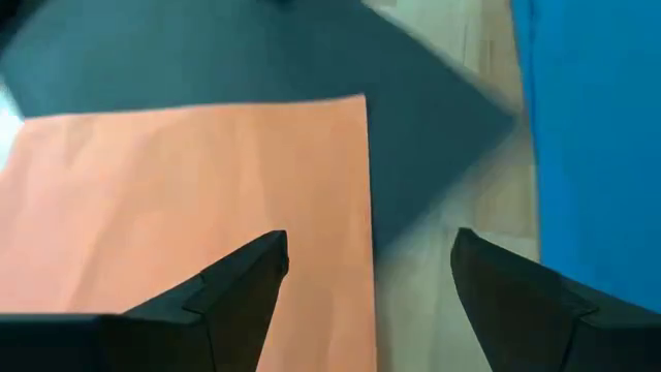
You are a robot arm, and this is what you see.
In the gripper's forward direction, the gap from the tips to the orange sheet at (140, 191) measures three inches.
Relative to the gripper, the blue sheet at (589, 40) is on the right.
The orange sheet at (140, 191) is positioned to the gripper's left.
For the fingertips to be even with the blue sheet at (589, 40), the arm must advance five inches.
